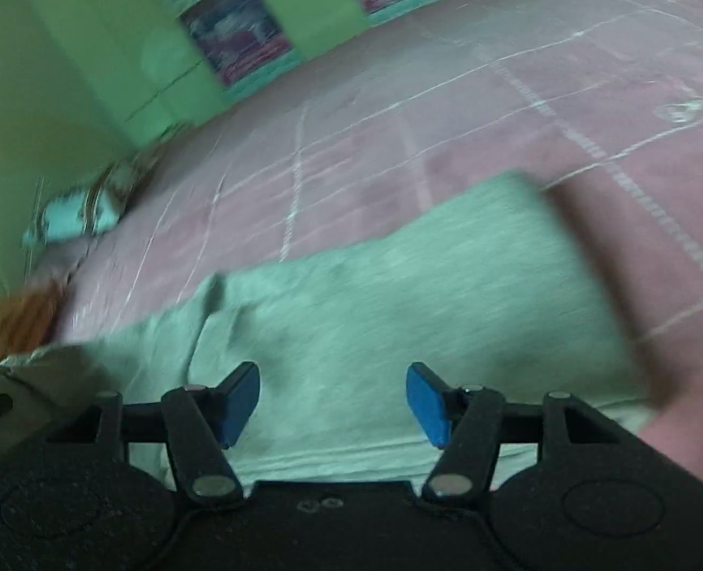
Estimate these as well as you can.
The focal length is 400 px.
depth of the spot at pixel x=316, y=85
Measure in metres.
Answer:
Approximately 0.864 m.
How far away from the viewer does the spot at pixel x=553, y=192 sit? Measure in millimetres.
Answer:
That's 277 mm.
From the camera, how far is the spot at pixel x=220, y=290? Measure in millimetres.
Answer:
It's roughly 397 mm from the lens.
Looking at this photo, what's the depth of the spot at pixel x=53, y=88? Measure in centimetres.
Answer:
Roughly 133.9 cm from the viewpoint.
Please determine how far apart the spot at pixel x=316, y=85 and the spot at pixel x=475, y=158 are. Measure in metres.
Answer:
I get 0.641 m.
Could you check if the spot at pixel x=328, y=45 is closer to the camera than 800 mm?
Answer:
no
